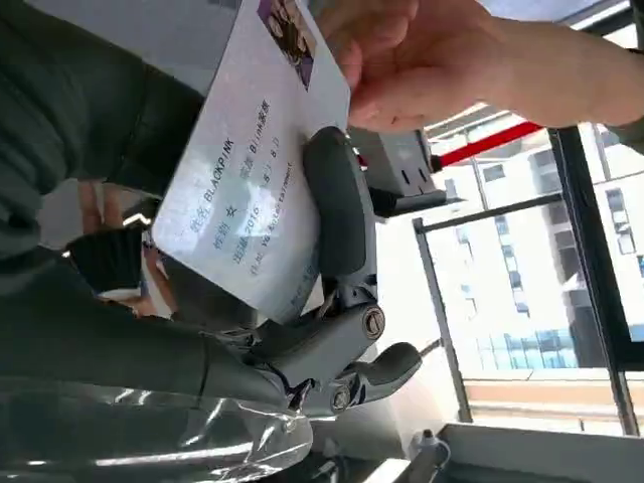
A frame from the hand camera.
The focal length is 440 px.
Which one is farther, camera-wise: the spot at column 385, row 170 or the spot at column 611, row 271?

spot at column 611, row 271

Give me the depth of the spot at column 382, row 171. I need it in m.

1.27

Find the depth of the spot at column 136, row 248. I need it in m.

2.95

